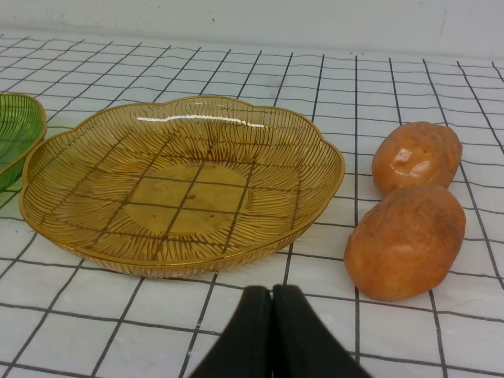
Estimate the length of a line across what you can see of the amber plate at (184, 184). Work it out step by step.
Real span ≈ 24.8 cm
Edges: (20, 205), (344, 168)
Apparent span = √((344 - 20)² + (205 - 168)²) = 326 px
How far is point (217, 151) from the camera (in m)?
0.474
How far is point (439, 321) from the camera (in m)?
0.304
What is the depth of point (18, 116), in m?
0.493
